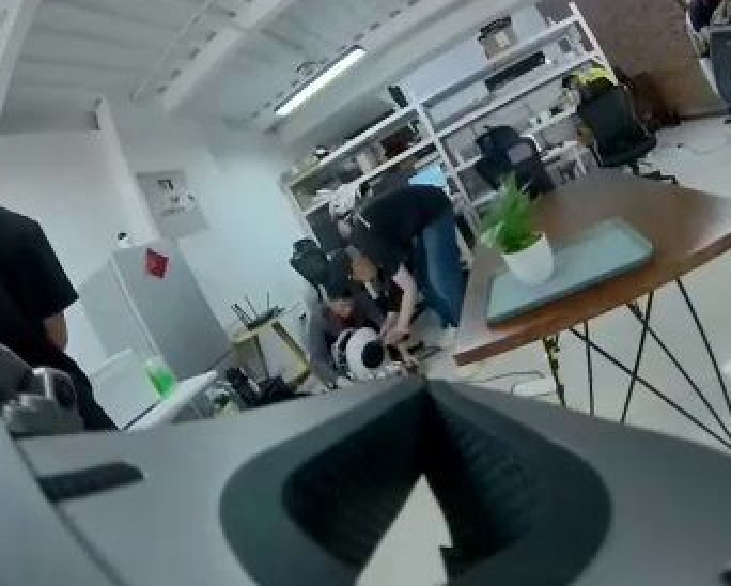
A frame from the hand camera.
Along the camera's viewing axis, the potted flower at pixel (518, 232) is 0.54 m out.
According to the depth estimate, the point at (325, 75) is 2.66 m from the camera.
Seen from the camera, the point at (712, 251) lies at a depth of 0.32 m.
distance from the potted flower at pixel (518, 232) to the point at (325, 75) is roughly 2.96 m
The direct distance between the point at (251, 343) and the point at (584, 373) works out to 2.24 m.
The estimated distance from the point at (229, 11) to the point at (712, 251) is 2.98 m.
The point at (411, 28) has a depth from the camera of 2.71 m.
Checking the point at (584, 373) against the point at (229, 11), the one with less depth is the point at (584, 373).
